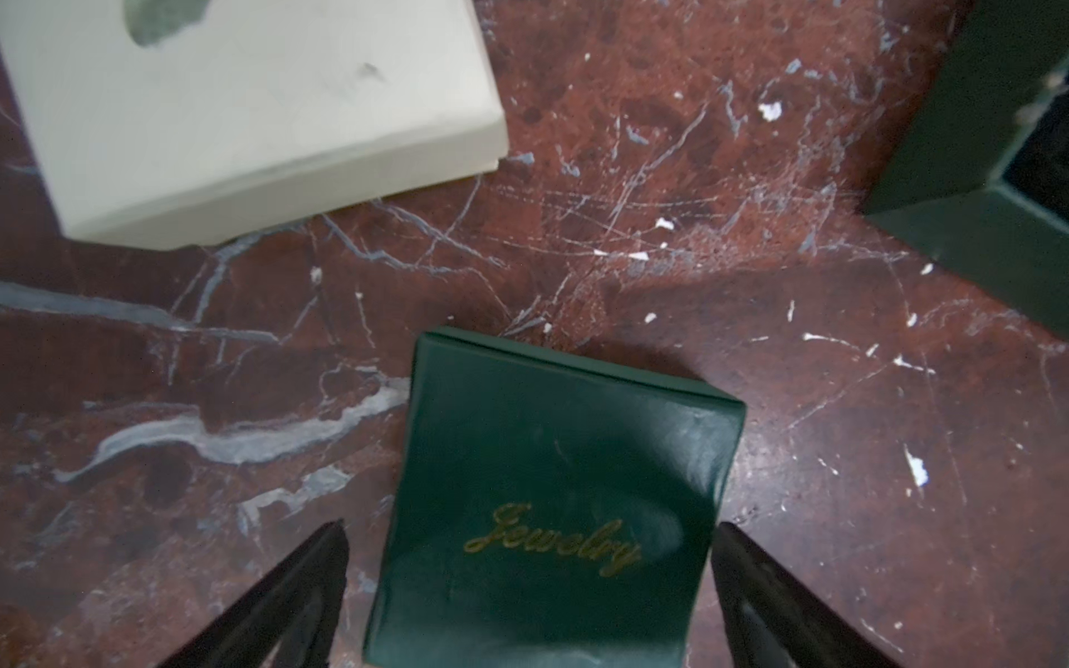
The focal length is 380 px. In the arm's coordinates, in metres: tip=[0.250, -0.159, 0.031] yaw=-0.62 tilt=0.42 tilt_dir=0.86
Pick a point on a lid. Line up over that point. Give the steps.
Lid: pixel (550, 462)
Spot straight below the gripper: (532, 544)
Error right in the picture ≈ 0.005 m
Error up in the picture ≈ 0.021 m
Picture right, in the arm's axes = (cos(yaw), sin(yaw)) = (cos(-0.62), sin(-0.62)) = (0.814, -0.581)
Picture up, in the arm's axes = (-sin(yaw), cos(yaw)) = (0.581, 0.814)
Move = error right · picture right + error up · picture up = 0.005 · (0.814, -0.581) + 0.021 · (0.581, 0.814) = (0.016, 0.014) m
Goal = tip + move = (0.250, -0.159) + (0.016, 0.014) = (0.266, -0.145) m
Distance to move = √(0.016² + 0.014²) = 0.021 m
Lined up to begin with (within 0.02 m)? 0.021 ≥ 0.02, so no
